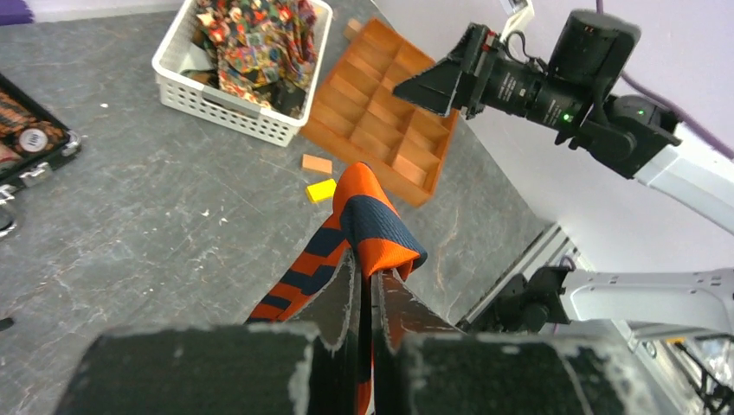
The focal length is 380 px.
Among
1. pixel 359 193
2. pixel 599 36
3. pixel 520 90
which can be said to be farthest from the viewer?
pixel 520 90

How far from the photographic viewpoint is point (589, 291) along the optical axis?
515mm

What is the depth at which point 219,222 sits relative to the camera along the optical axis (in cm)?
51.1

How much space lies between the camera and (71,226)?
1.413 feet

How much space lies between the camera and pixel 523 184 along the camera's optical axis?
86.8cm

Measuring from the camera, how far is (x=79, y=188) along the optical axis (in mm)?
450

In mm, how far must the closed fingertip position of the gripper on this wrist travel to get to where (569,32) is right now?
345

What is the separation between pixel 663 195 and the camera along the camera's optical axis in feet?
2.242

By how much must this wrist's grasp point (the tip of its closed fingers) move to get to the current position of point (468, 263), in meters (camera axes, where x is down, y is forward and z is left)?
(0.082, 0.537, -0.178)

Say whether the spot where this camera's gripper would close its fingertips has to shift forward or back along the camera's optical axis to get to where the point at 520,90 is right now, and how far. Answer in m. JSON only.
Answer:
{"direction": "forward", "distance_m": 0.261}

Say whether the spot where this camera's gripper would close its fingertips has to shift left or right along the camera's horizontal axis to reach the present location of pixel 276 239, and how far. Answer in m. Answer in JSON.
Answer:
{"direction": "left", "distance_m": 0.136}

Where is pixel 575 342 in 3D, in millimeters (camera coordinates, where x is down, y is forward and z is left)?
(12, 33, -18)

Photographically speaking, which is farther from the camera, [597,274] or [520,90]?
[597,274]

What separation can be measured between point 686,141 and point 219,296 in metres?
0.546

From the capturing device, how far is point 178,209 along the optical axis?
0.493 meters

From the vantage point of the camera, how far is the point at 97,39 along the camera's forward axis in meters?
0.538

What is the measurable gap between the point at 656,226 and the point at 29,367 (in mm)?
958

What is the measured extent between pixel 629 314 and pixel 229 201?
56.3 cm

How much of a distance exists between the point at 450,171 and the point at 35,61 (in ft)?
2.206

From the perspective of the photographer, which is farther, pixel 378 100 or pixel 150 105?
pixel 378 100

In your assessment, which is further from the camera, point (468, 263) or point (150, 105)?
point (468, 263)

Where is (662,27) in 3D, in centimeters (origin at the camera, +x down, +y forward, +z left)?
(-28.9, 58.9, -46.1)

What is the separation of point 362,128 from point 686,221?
61.6 centimetres

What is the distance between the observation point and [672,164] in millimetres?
365

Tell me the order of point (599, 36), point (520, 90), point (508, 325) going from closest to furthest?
point (599, 36), point (520, 90), point (508, 325)

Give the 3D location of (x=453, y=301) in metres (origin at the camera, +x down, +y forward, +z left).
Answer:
(0.158, 0.635, -0.138)

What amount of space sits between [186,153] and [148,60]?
16.8 centimetres
